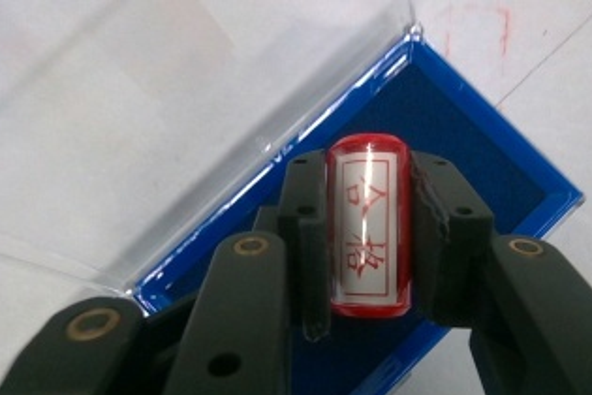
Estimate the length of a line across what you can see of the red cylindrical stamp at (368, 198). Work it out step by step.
Real size ≈ 4.4 cm
Opposite edges: (367, 134), (370, 316)
Size in pixels = √((370 - 367)² + (316 - 134)²) = 182 px
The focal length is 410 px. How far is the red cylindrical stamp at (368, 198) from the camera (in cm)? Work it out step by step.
Distance from the camera = focal length · real size / size in pixels = 410 · 4.4 / 182 = 9.9 cm
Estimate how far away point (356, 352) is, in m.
0.134
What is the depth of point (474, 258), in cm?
8.4
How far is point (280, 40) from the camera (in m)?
0.159
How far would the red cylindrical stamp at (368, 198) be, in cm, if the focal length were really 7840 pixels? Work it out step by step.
Distance from the camera = focal length · real size / size in pixels = 7840 · 4.4 / 182 = 189.5 cm
